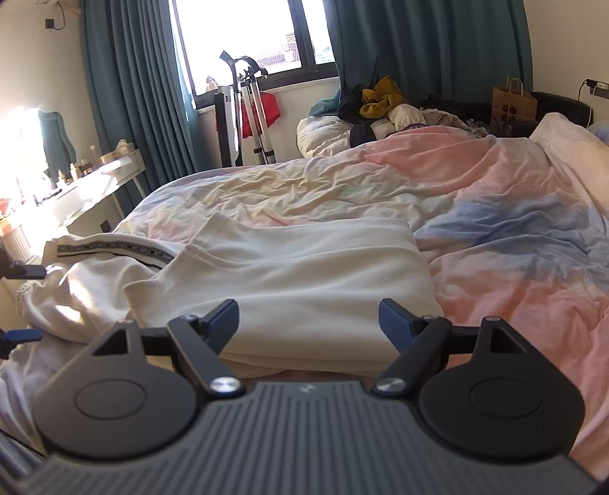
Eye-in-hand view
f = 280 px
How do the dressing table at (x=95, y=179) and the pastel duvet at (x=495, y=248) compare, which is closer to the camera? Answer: pastel duvet
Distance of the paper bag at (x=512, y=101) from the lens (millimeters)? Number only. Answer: 1144
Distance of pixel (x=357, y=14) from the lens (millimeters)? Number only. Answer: 1220
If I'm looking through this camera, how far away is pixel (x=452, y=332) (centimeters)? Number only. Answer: 8.1
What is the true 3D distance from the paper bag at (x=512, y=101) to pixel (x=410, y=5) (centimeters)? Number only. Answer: 81.6
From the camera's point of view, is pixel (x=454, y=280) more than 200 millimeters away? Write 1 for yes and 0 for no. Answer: 1
